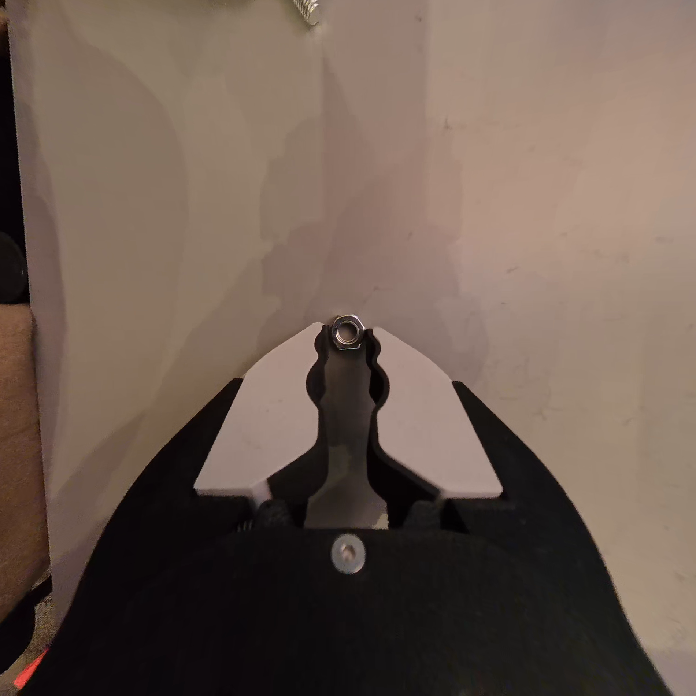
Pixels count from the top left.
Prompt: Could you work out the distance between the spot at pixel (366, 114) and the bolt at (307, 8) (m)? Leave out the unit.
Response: 0.050

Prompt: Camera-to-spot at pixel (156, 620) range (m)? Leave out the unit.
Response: 0.043

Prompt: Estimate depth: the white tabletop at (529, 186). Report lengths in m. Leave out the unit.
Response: 0.143

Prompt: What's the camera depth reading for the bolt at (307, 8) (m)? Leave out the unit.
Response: 0.133

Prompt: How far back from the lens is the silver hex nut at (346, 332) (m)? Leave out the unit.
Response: 0.146

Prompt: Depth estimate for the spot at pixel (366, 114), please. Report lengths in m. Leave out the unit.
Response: 0.141

